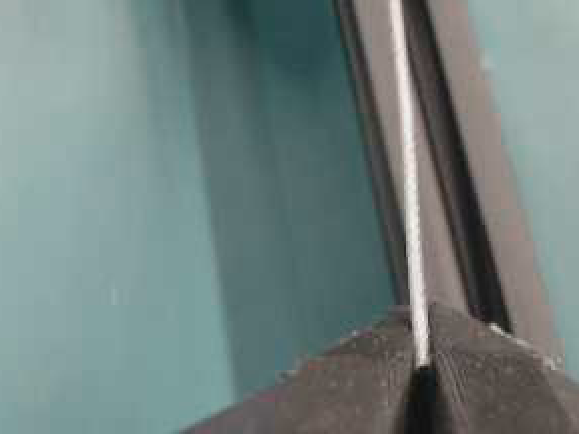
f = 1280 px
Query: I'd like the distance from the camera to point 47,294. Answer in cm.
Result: 22.9 centimetres
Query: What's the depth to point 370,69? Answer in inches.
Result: 8.4 inches
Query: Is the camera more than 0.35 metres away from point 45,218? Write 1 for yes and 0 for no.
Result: 0
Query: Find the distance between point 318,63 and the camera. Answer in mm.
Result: 260 millimetres
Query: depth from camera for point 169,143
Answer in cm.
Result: 24.8 centimetres
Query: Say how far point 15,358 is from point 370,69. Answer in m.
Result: 0.078 metres
